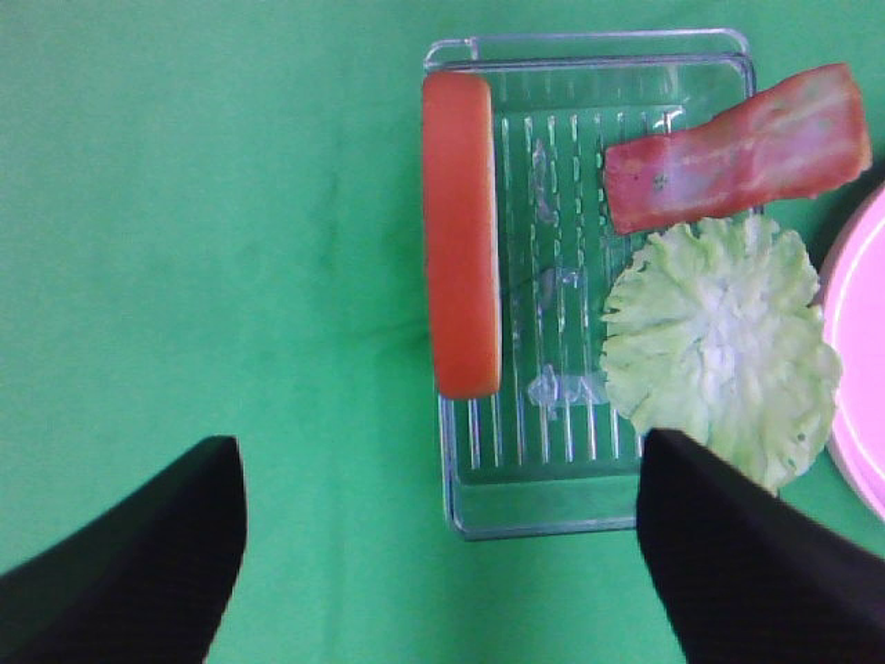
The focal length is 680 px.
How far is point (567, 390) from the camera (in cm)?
32.0
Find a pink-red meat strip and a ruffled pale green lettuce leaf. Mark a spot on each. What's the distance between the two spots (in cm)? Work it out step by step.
Pink-red meat strip: at (741, 145), depth ≈ 28.3 cm
Ruffled pale green lettuce leaf: at (719, 347), depth ≈ 30.0 cm
Offset across the image ≈ 8.4 cm
Depth offset = 30.0 - 28.3 = 1.7 cm
Total distance = sqrt(offset across the image^2 + depth offset^2) = sqrt(8.4^2 + 1.7^2) = 8.6 cm
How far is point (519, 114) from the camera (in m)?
0.323
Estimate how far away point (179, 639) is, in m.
0.093
